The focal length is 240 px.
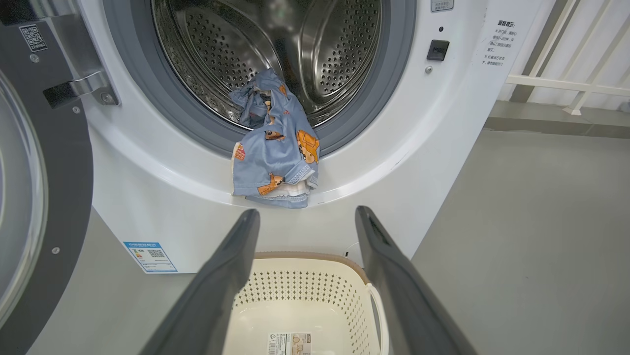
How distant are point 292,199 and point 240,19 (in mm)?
422

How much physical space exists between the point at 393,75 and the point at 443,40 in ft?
0.204

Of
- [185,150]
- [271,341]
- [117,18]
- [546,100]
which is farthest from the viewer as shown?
[546,100]

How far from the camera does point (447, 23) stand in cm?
24.7

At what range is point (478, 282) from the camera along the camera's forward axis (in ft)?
1.695

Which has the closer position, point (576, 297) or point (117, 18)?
point (117, 18)

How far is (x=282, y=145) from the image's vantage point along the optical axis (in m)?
0.325

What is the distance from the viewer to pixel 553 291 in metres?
0.499

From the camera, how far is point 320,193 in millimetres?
391

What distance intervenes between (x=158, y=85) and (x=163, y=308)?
1.416 feet

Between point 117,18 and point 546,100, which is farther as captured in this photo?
point 546,100

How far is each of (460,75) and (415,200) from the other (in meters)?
0.205

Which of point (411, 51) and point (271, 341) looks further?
point (271, 341)

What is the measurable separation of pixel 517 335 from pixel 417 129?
456 mm

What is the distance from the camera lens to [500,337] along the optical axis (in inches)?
16.91

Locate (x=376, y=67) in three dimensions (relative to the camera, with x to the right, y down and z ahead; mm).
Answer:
(75, -124, 284)

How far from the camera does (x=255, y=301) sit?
47.3 centimetres

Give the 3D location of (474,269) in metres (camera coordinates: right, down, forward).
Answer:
(0.372, 0.226, 0.543)

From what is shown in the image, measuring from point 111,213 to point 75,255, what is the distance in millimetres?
142

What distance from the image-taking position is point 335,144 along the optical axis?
339 mm

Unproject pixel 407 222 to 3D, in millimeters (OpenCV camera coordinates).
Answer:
(171, 92, 433)

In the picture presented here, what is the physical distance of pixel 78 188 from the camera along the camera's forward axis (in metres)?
0.246

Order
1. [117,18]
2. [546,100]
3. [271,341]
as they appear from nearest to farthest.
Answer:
[117,18]
[271,341]
[546,100]
